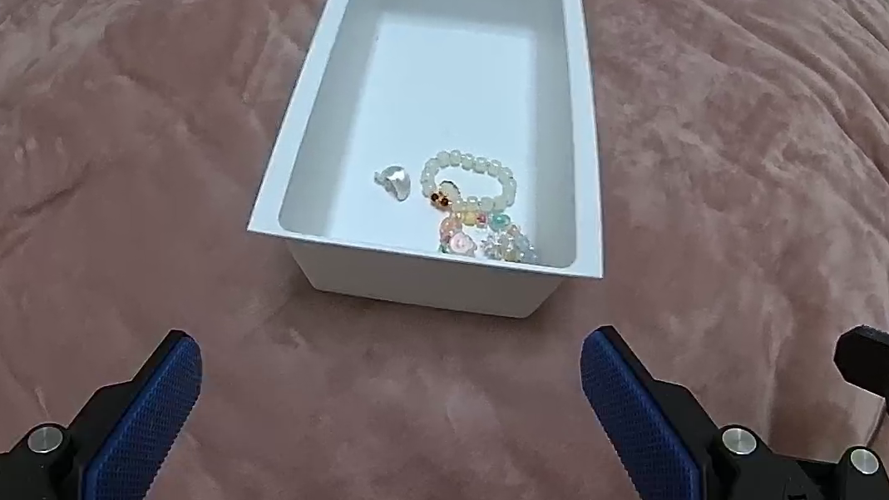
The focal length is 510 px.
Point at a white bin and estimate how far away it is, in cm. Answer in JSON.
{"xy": [441, 88], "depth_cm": 42.5}
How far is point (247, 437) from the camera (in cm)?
28.7
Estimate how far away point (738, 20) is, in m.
0.459
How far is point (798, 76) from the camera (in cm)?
39.9
